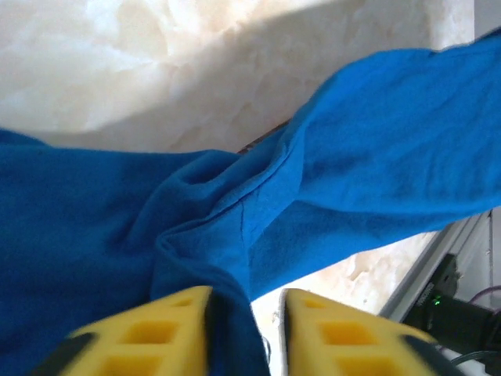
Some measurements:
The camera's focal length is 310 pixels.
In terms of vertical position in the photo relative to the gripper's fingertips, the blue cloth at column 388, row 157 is further up.
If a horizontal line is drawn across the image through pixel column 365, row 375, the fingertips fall above it.
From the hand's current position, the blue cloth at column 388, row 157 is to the right.
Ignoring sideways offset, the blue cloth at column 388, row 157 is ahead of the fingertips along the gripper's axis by 112 mm.
